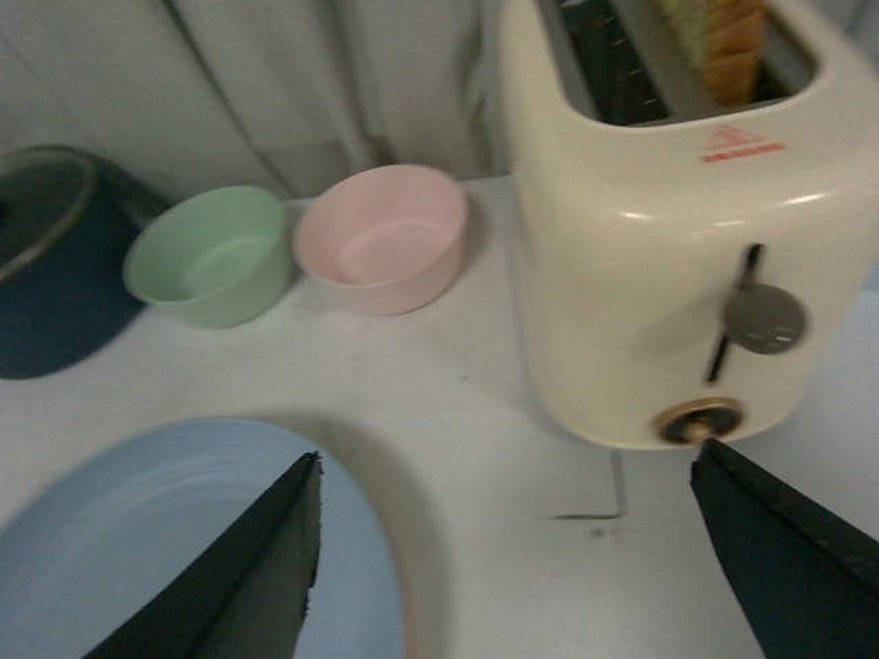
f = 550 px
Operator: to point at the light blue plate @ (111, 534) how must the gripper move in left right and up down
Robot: left by 7.4 inches and down by 6.8 inches
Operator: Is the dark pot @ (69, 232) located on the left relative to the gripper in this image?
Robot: yes
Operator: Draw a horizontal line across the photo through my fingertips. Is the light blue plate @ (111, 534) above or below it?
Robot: below
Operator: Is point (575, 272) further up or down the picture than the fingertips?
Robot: up
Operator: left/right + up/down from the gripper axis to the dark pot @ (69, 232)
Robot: left by 9.7 inches and down by 1.8 inches
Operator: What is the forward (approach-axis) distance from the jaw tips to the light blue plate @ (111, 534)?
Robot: approximately 4.9 inches
